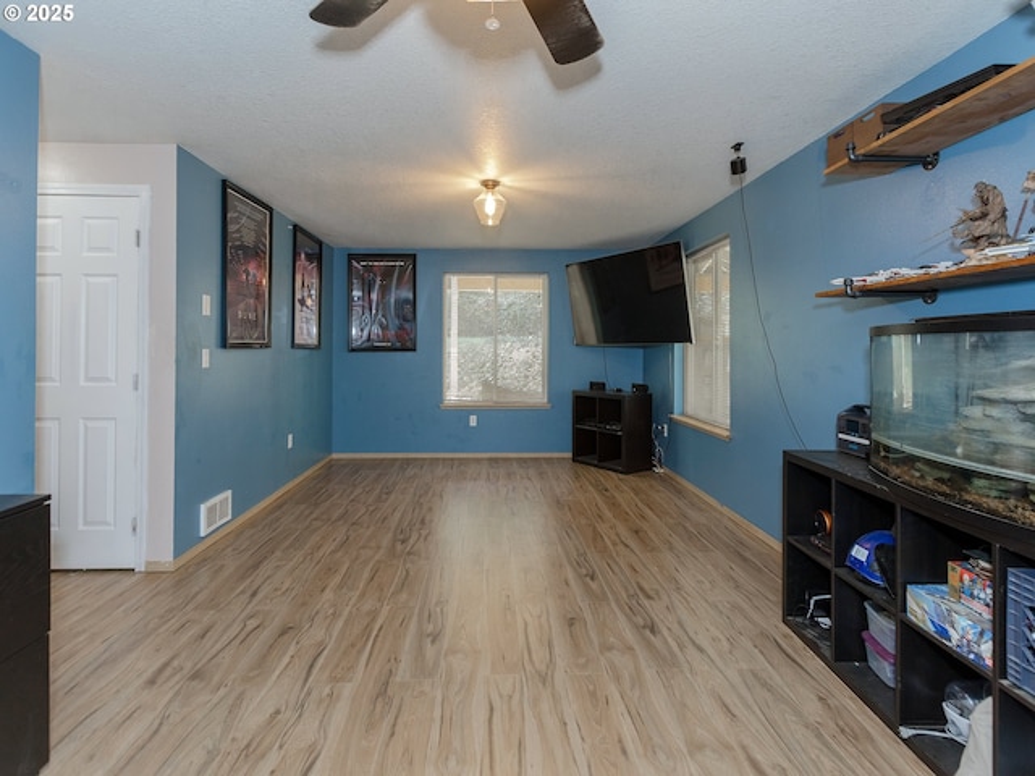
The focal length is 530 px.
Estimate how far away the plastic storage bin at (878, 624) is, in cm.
185.4
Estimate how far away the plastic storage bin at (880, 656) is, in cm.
187.2
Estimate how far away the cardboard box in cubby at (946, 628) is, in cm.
150.3
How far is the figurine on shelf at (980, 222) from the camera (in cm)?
164.6
